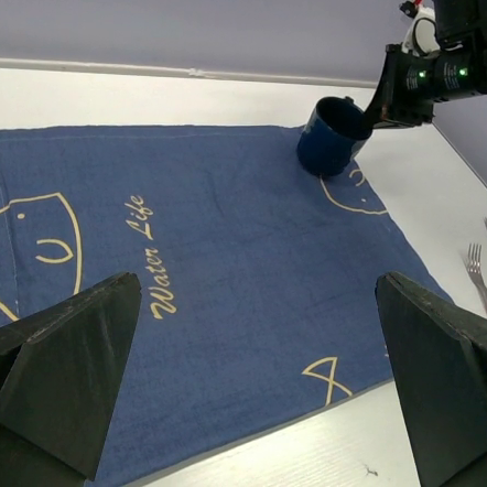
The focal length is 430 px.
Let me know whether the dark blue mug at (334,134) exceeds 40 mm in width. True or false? True.
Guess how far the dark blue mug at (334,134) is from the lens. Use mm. It's 591 mm away.
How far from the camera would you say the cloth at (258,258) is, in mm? 522 mm.
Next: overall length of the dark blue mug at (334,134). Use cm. Somewhere around 11.7 cm.
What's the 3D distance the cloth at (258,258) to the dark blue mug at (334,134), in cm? Around 20.5 cm, point to point.
